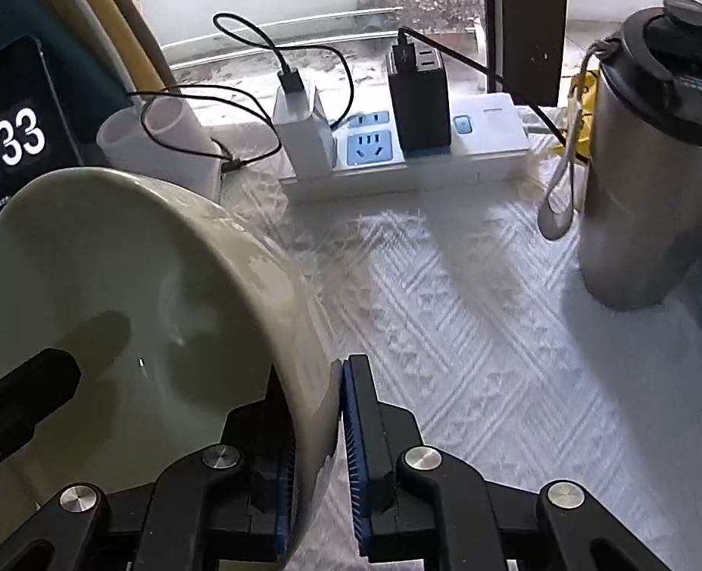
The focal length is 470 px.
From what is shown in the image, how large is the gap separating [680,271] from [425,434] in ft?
0.561

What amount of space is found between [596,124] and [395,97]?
0.446 feet

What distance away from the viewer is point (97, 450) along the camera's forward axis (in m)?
0.138

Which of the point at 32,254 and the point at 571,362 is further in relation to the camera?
the point at 571,362

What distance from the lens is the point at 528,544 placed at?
0.069 metres

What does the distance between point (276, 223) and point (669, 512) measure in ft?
1.080

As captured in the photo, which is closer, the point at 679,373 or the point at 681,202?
the point at 681,202

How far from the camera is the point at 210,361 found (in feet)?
0.503

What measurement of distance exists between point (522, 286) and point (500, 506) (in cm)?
22.7

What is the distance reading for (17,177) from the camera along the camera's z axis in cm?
35.4

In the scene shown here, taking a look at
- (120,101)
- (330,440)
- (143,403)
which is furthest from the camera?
(120,101)

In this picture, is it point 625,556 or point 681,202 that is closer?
point 625,556

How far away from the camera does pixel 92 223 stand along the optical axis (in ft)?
0.402

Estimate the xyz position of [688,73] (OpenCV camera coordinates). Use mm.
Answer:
(138, -80, 136)

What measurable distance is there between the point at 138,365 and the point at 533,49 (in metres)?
0.425

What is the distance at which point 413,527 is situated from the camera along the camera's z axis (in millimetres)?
70

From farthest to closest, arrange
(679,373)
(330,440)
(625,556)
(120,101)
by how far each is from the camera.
(120,101) > (679,373) > (330,440) > (625,556)

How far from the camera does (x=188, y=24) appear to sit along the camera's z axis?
171.0 cm

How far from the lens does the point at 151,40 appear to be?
357 millimetres

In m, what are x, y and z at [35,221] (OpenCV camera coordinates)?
(-0.090, -0.017, 0.111)

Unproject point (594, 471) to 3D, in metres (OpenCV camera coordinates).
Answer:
(0.134, 0.104, 0.217)

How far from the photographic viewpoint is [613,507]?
20.3 cm

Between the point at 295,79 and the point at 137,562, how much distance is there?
0.294m
